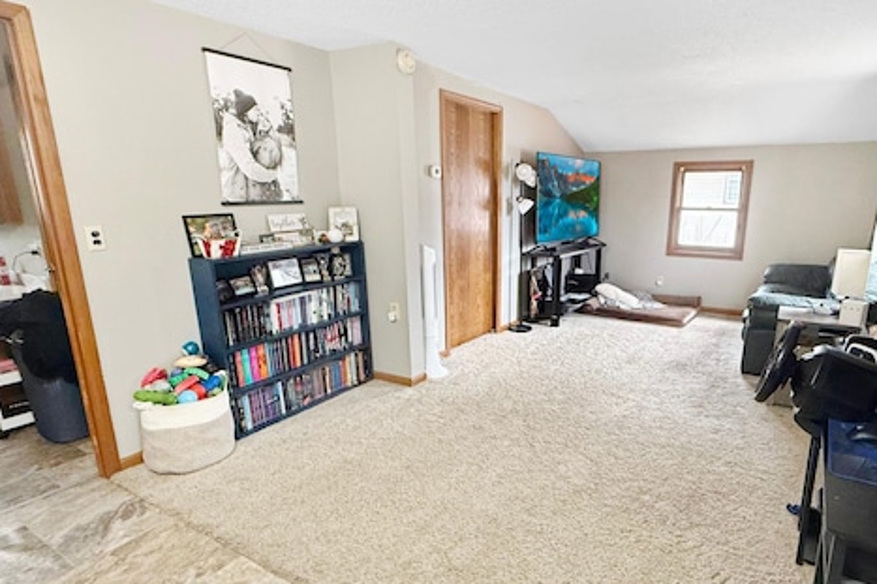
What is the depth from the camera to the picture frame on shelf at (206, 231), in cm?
266.6
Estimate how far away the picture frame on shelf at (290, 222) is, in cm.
308.0
